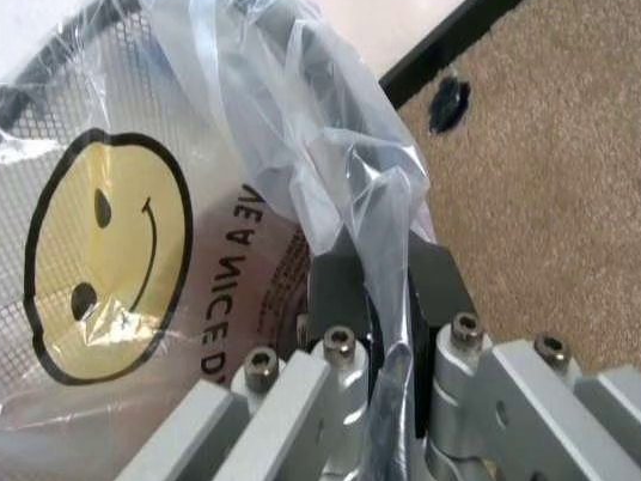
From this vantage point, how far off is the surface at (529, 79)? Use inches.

16.4 in

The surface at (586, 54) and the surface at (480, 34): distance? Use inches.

4.5 in

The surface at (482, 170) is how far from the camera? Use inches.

16.9 in

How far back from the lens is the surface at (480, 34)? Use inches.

17.8 in

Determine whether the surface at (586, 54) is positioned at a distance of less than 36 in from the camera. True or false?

True

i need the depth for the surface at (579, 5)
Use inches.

15.7 in

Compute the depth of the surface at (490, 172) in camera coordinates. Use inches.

16.7 in

